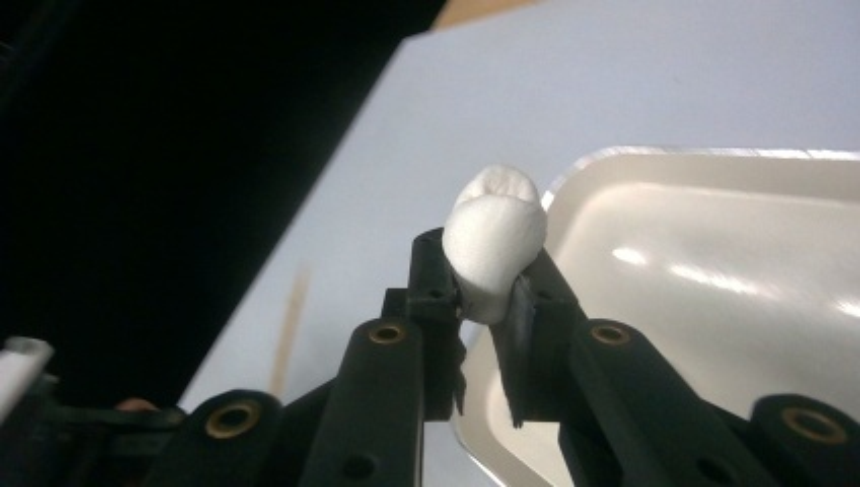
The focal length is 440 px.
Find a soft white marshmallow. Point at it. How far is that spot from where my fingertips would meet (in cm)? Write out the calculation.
Where the fingertips would meet: pixel (463, 277), depth ≈ 11.2 cm
Soft white marshmallow: pixel (493, 236), depth ≈ 8.7 cm
Forward = object depth - fingertip depth = 8.7 - 11.2 = -2.5 cm
Right of the fingertips ≈ 0.4 cm
Down from the fingertips ≈ -1.0 cm
Total distance = √(forward² + right² + down²) = √((-2.5)² + 0.4² + (-1.0)²) = 2.7 cm
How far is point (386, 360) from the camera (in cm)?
6.6
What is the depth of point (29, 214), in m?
0.68
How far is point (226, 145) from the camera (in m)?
0.73
